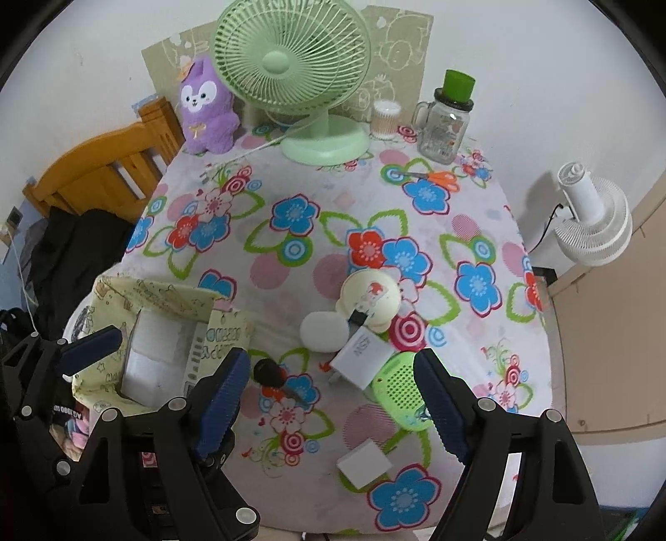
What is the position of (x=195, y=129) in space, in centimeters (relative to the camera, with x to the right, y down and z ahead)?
(-27.6, -31.6, 39.6)

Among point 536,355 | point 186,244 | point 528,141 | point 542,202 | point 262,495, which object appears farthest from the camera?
point 542,202

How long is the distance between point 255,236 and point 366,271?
0.17 meters

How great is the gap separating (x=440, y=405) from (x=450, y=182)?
0.44m

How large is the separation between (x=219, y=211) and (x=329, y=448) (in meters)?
0.38

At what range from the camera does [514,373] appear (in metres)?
0.26

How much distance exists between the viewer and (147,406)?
0.24 m

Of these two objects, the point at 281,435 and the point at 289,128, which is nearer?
the point at 281,435

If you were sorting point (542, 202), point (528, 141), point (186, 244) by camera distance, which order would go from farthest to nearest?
point (542, 202)
point (528, 141)
point (186, 244)

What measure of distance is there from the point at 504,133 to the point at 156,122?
2.779ft

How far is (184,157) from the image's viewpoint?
46.5 cm

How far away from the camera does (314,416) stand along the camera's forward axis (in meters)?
0.26

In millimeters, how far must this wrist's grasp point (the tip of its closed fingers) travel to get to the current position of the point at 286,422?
180

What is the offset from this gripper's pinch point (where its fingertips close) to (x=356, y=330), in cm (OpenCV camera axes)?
(2.9, 1.7, 17.1)

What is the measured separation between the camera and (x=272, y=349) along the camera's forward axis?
0.29 metres

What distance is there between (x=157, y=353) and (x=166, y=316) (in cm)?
4.9

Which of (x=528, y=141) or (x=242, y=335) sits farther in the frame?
(x=528, y=141)

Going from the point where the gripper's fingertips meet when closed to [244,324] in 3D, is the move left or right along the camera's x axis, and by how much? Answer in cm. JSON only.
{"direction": "left", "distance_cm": 9.7}

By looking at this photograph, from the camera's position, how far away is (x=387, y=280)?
317 millimetres

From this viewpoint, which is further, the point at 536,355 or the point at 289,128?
the point at 289,128

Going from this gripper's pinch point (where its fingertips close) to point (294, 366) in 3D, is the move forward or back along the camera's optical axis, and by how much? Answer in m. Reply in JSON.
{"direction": "forward", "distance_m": 0.154}

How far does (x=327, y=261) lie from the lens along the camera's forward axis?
0.34 meters

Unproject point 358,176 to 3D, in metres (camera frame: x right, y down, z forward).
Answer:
(0.046, -0.185, 0.409)

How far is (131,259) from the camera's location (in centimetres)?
35.3

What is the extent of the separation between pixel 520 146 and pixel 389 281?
1.940ft

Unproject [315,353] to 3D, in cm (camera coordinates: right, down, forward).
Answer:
(-1.8, 7.9, 28.9)

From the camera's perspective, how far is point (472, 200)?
0.39m
